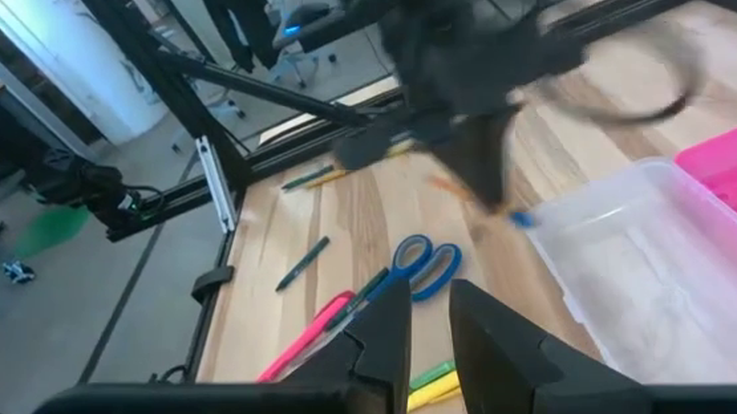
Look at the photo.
<question>How much more depth does the surface at (672, 356) have than the surface at (388, 292)?
1: 74 millimeters
2: 116 millimeters
3: 182 millimeters</question>
<answer>3</answer>
<question>Of the surface at (307, 21) and the surface at (267, 64), which one is farther from the camera?
1: the surface at (267, 64)
2: the surface at (307, 21)</question>
<answer>1</answer>
<question>Tell me if the surface at (291, 279) is nearer to the camera than 700 millimeters.
1: Yes
2: No</question>
<answer>1</answer>
<question>Give the depth of the surface at (125, 106) relative to the camera.
1: 7103 millimeters
2: 2350 millimeters
3: 12350 millimeters
4: 4086 millimeters</question>
<answer>4</answer>
<question>distance camera the surface at (416, 31)
1: 765 millimeters
2: 450 millimeters
3: 1302 millimeters
4: 264 millimeters</question>
<answer>4</answer>
<question>Give me the direct distance from the surface at (416, 31) to the surface at (291, 279).
1: 331 millimeters
2: 84 millimeters
3: 43 millimeters
4: 167 millimeters</question>
<answer>1</answer>
